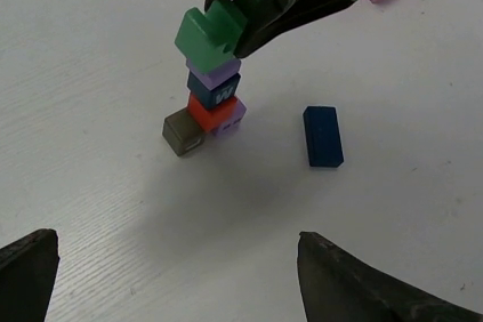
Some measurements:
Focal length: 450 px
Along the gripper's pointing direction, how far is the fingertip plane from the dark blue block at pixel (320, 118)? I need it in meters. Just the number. 0.251
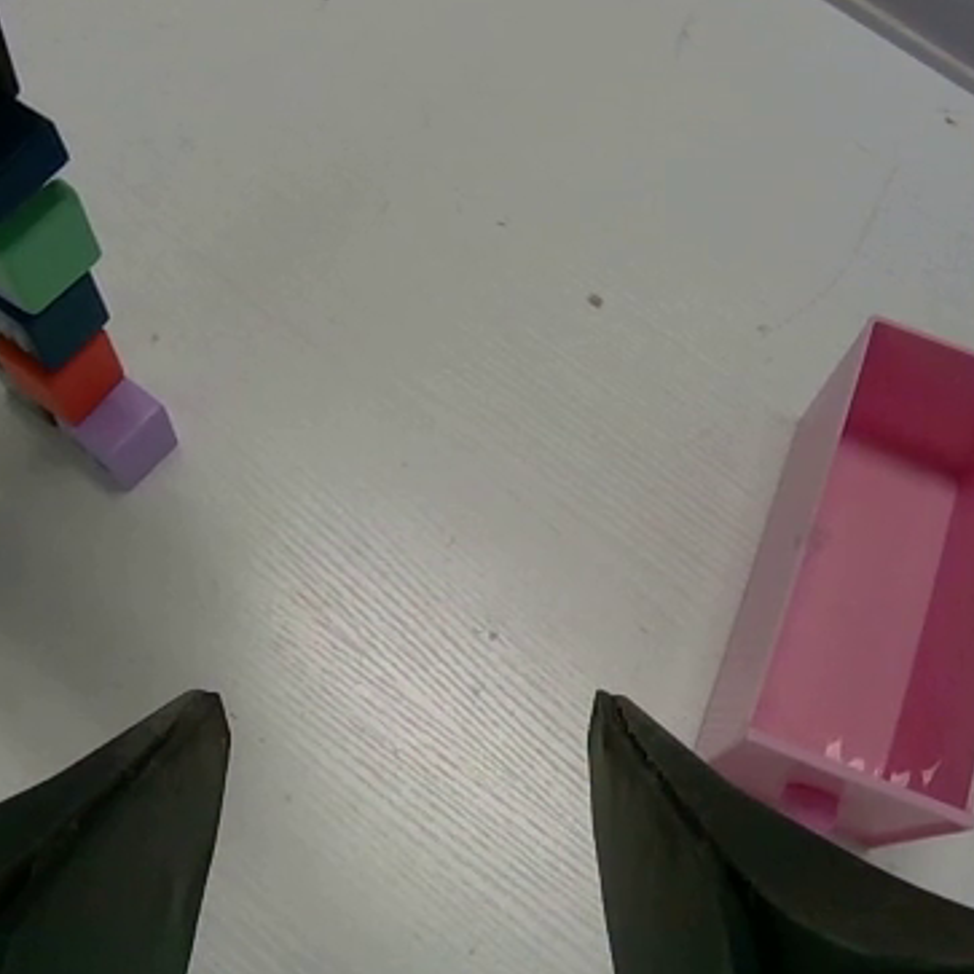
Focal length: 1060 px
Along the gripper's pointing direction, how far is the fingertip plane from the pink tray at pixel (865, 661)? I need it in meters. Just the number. 0.159
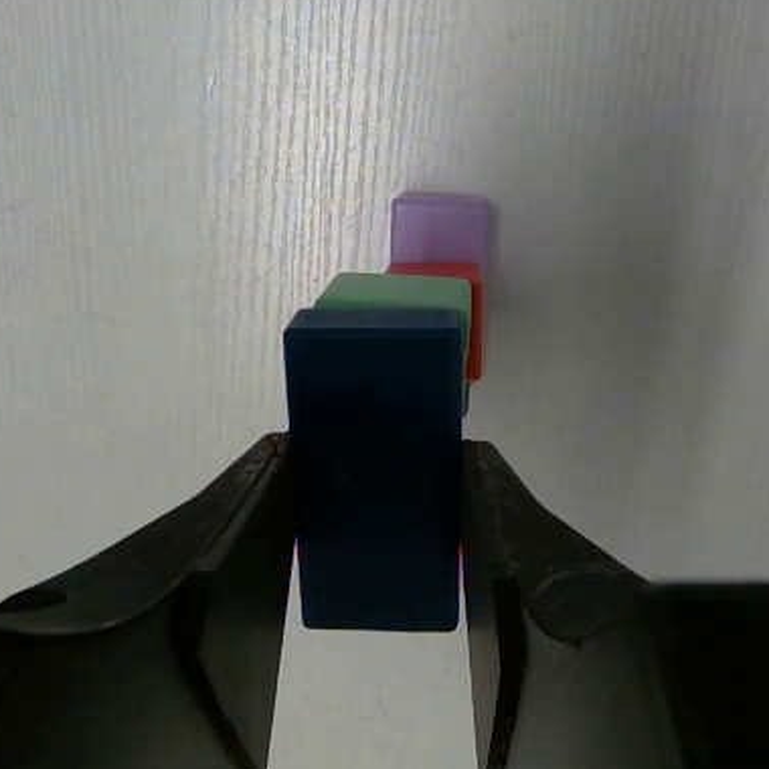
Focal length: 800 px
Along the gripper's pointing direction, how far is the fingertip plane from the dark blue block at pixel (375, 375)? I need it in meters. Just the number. 0.006
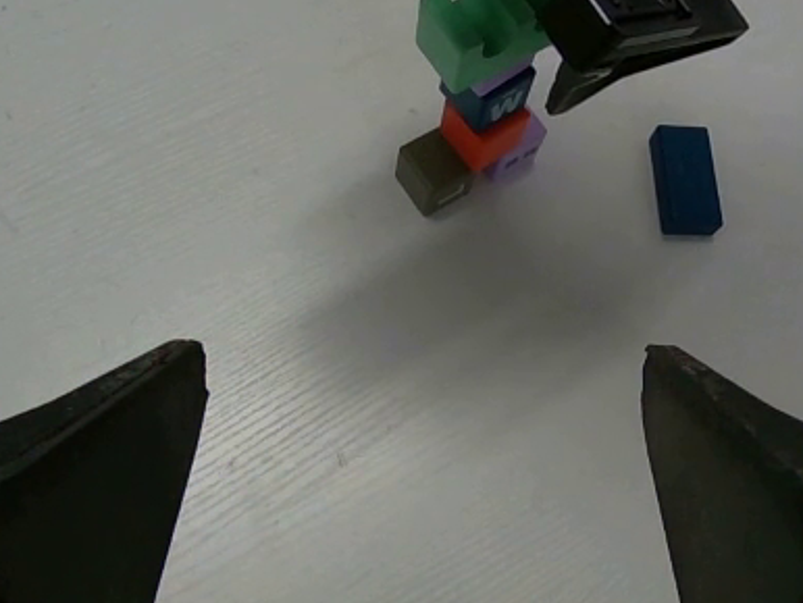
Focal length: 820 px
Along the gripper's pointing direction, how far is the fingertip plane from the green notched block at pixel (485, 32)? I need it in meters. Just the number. 0.190
